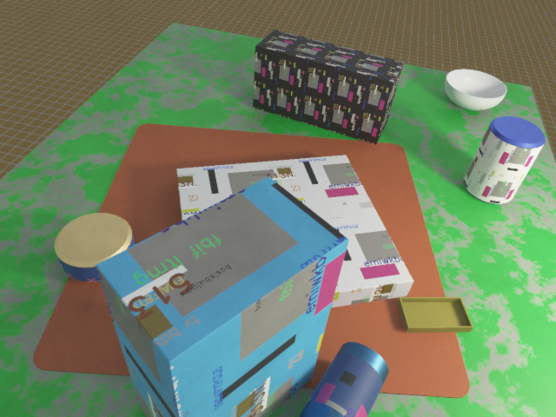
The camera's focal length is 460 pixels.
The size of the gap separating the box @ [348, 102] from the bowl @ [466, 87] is 141 millimeters.
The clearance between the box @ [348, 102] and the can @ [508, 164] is 148 millimeters.
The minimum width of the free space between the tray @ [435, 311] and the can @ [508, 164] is 201 millimeters.
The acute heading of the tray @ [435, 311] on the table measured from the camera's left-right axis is 3°.
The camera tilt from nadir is 46°.
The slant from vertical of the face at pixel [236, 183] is 90°.
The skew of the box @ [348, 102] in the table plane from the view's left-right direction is 23°.
